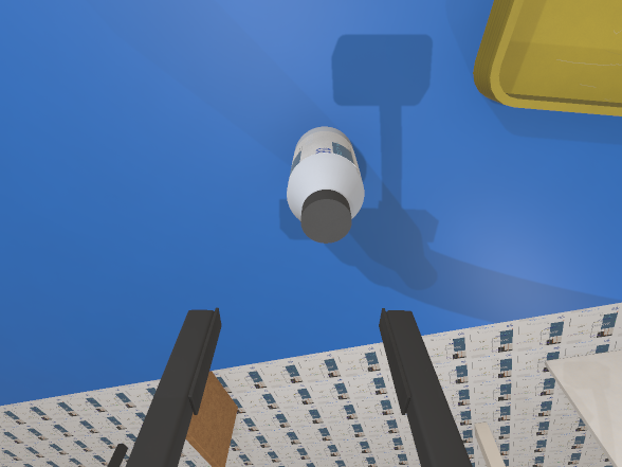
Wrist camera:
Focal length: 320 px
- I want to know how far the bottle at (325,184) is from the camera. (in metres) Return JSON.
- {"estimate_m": 0.196}
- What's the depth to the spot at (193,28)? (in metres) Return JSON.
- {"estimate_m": 0.235}
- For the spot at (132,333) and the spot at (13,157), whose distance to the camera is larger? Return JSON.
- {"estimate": "spot at (132,333)"}
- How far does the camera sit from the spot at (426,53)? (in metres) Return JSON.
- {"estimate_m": 0.242}
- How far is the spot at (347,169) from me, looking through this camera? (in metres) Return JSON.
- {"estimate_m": 0.205}
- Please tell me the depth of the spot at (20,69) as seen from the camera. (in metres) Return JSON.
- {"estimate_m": 0.252}
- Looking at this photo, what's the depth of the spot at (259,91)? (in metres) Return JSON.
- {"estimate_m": 0.258}
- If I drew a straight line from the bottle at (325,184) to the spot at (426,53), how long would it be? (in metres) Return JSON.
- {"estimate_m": 0.139}
